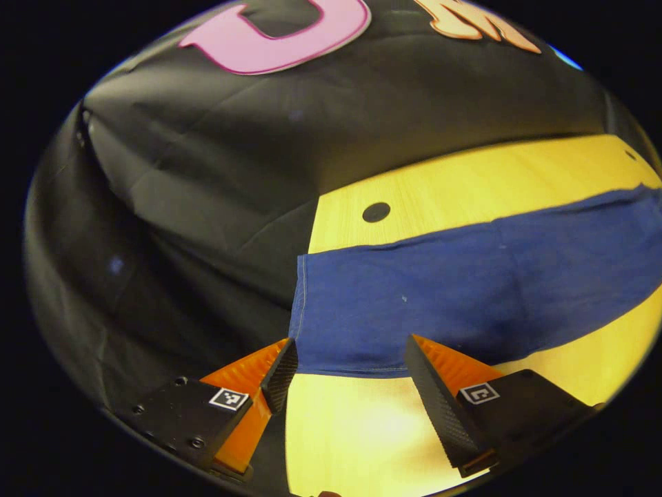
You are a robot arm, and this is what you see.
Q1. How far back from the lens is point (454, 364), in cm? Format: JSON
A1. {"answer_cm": 8.3}

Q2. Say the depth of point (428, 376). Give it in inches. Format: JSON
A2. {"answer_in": 3.2}

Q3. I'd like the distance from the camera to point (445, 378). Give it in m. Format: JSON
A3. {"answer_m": 0.072}

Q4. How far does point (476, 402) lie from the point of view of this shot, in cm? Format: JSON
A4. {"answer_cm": 4.7}

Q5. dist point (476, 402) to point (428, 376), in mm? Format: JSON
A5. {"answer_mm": 35}

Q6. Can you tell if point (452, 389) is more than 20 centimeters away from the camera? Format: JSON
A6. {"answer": false}

